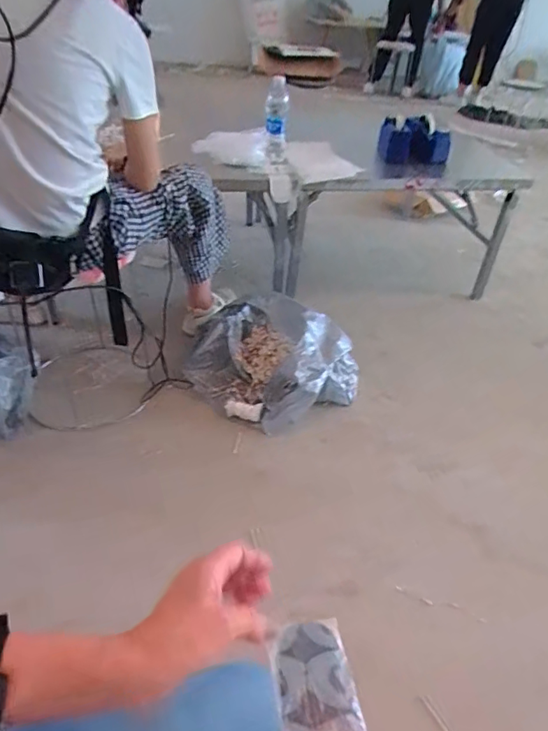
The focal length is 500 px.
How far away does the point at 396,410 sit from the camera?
137.5 centimetres

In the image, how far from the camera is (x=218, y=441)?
50.36 inches

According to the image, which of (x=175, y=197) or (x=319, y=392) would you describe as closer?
(x=175, y=197)

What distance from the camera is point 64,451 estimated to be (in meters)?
1.222

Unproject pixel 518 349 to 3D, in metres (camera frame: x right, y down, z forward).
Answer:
(0.783, -0.052, 1.614)

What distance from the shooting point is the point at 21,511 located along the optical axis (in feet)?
3.608

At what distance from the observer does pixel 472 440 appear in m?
1.291

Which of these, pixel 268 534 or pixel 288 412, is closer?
pixel 268 534

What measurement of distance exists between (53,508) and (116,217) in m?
0.646

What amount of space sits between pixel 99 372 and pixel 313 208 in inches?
46.74

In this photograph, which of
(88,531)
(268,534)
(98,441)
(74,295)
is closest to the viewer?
(268,534)

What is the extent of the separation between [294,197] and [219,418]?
2.124 feet

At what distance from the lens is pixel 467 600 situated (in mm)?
1001

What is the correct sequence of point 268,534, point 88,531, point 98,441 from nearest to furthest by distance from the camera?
point 268,534 → point 88,531 → point 98,441

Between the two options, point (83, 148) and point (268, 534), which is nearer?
point (83, 148)

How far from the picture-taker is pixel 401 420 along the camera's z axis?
1.338 m

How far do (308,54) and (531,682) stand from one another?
263.2cm

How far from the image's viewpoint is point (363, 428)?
1320mm

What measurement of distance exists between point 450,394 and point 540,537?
17.53 inches

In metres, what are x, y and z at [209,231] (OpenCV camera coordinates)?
(-0.171, -0.359, 1.346)

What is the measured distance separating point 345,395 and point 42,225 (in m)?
0.851

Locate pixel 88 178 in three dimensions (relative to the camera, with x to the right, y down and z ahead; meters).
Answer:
(-0.342, -0.345, 0.930)

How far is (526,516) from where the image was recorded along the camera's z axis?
1.131 meters
